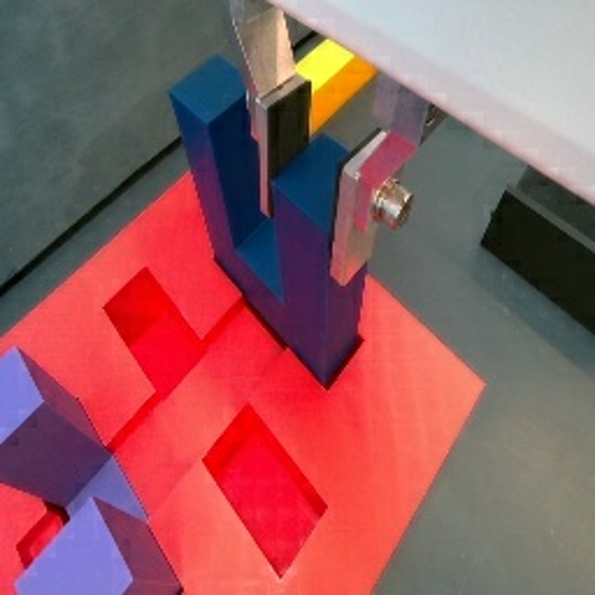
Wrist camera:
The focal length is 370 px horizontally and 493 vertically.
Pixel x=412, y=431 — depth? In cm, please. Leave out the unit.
19.5
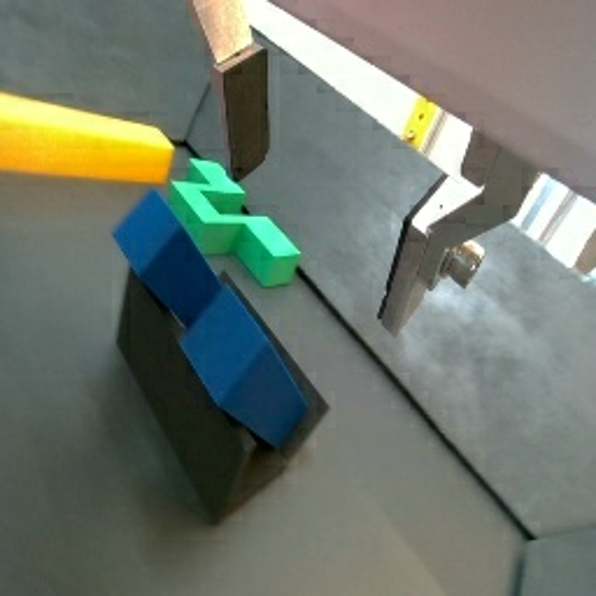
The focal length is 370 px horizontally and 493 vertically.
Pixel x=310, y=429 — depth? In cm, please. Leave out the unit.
24.1
